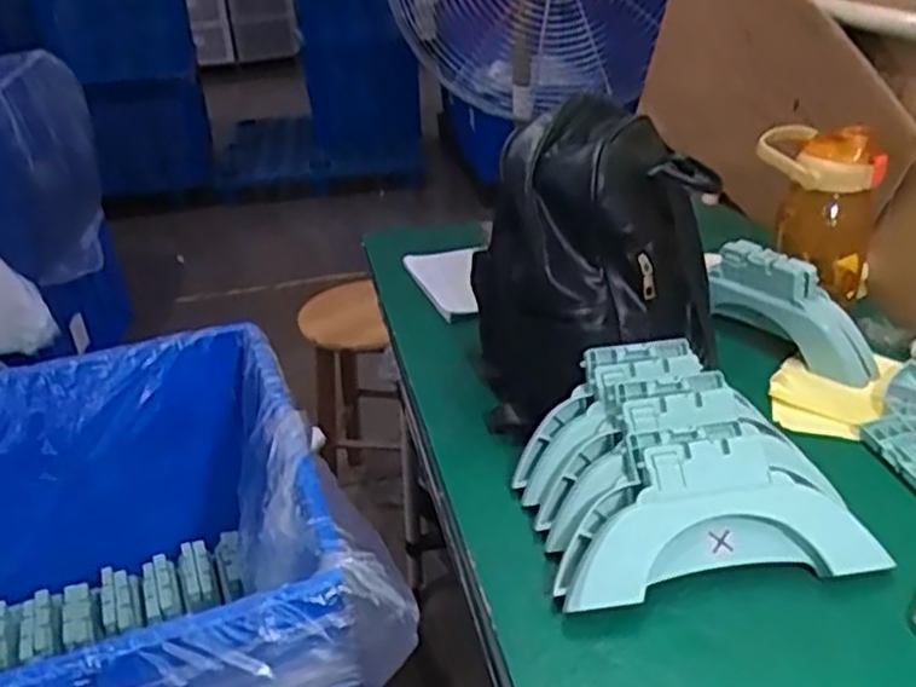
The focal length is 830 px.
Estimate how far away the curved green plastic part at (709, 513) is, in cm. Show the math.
Endpoints: (562, 605), (894, 560)
Actual span: about 27.0 cm
Span in the image = sqrt((894 - 562)^2 + (605 - 560)^2) = 335 px
Distance = focal length * actual span / span in the image = 830 * 27.0 / 335 = 66.9 cm
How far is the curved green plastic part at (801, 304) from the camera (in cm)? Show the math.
Endpoints: (705, 256), (873, 354)
Actual span: about 21.8 cm
Span in the image = sqrt((873 - 705)^2 + (354 - 256)^2) = 194 px
Distance = focal length * actual span / span in the image = 830 * 21.8 / 194 = 93.3 cm
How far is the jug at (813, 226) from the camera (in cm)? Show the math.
Endpoints: (843, 127), (843, 305)
Actual span: about 20.4 cm
Span in the image = 305 - 127 = 178 px
Distance = focal length * actual span / span in the image = 830 * 20.4 / 178 = 95.1 cm
